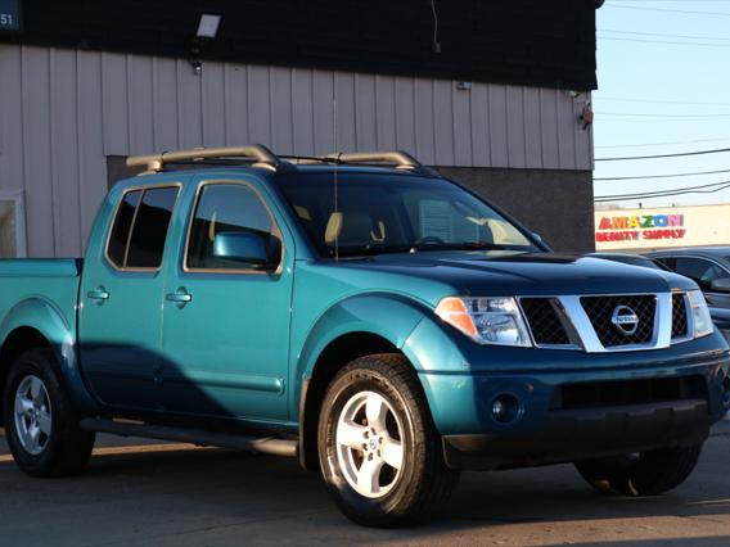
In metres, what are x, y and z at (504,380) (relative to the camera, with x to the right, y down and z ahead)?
(0.62, 0.48, 6.07)

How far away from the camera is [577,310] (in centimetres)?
632

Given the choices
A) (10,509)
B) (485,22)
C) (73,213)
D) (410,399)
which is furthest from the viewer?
(485,22)

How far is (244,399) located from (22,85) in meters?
8.37

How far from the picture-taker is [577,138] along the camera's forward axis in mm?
19477

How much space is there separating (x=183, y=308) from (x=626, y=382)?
261 centimetres

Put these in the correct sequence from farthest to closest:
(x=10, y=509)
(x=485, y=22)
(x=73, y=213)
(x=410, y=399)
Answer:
(x=485, y=22) → (x=73, y=213) → (x=10, y=509) → (x=410, y=399)

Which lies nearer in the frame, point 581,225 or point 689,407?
point 689,407

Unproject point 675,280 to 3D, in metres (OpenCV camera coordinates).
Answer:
(1.58, 0.04, 6.93)

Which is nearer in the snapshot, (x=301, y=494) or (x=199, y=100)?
(x=301, y=494)

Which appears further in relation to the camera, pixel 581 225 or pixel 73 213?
pixel 581 225

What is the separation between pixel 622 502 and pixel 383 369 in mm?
1797

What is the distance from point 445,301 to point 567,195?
1349 centimetres

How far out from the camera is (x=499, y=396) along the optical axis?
19.9 ft

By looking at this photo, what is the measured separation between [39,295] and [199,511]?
7.55ft

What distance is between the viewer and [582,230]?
64.0ft

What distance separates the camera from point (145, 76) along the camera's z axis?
15439mm

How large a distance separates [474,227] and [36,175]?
8.04 meters

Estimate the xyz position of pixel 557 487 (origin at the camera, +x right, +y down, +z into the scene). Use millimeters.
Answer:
(1129, 1258, 7972)

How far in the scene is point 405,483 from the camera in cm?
624

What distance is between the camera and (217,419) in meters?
7.54

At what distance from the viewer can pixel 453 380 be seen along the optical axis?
606 cm

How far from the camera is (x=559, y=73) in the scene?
19254mm
